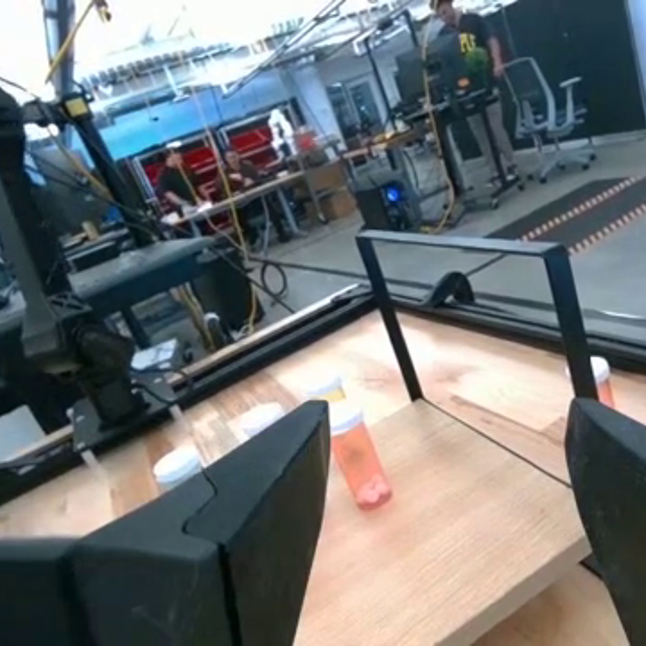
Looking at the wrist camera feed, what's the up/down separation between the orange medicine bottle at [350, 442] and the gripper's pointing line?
down: 13.5 centimetres
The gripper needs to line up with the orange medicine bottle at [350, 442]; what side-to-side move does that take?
left: 3.8 centimetres
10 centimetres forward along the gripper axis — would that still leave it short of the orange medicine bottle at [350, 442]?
yes
